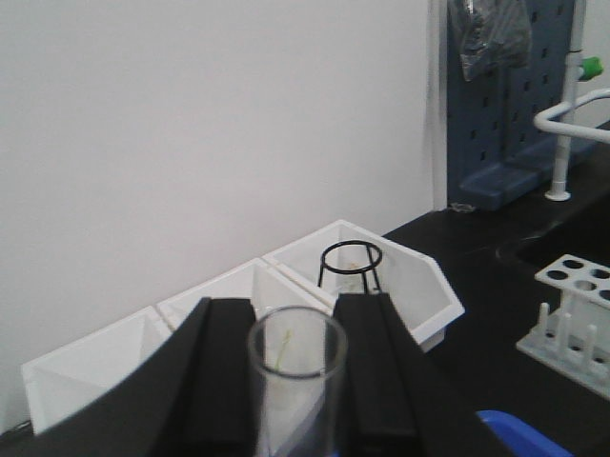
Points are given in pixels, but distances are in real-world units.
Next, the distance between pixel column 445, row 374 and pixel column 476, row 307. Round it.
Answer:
14 cm
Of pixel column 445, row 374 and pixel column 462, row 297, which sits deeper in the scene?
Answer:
Pixel column 462, row 297
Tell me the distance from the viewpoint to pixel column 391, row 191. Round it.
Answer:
90 cm
